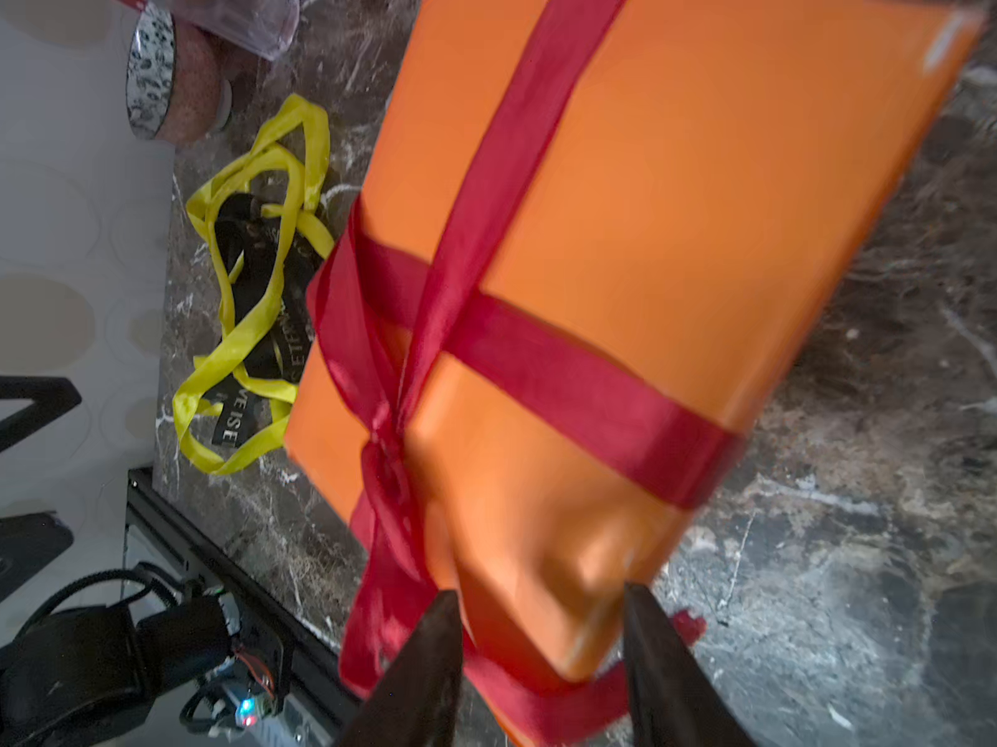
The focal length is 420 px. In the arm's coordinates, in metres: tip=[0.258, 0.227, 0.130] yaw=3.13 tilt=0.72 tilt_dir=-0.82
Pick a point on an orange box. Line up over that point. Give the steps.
Orange box: at (691, 194)
Spot straight below the gripper: (560, 593)
Error right in the picture ≈ 0.032 m
Error up in the picture ≈ 0.085 m
Picture right, in the arm's axes = (cos(yaw), sin(yaw)) = (cos(3.13), sin(3.13)) = (-1.000, 0.012)
Picture up, in the arm's axes = (-sin(yaw), cos(yaw)) = (-0.012, -1.000)
Move = error right × picture right + error up × picture up = 0.032 × (-1.000, 0.012) + 0.085 × (-0.012, -1.000) = (-0.033, -0.085) m
Goal = tip + move = (0.258, 0.227) + (-0.033, -0.085) = (0.225, 0.142) m
Length of the move = √((-0.033)² + (-0.085)²) = 0.091 m
Lined up before moving (within 0.02 m)? 0.091 ≥ 0.02, so no
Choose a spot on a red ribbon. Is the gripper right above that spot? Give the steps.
Red ribbon: at (392, 452)
Spot straight below the gripper: (560, 593)
Error right in the picture ≈ -0.054 m
Error up in the picture ≈ 0.028 m
Picture right, in the arm's axes = (cos(yaw), sin(yaw)) = (cos(3.13), sin(3.13)) = (-1.000, 0.012)
Picture up, in the arm's axes = (-sin(yaw), cos(yaw)) = (-0.012, -1.000)
Move = error right × picture right + error up × picture up = -0.054 × (-1.000, 0.012) + 0.028 × (-0.012, -1.000) = (0.054, -0.029) m
Goal = tip + move = (0.258, 0.227) + (0.054, -0.029) = (0.312, 0.198) m
Length of the move = √(0.054² + (-0.029)²) = 0.061 m
Lined up (within 0.02 m)? 0.061 ≥ 0.02, so no
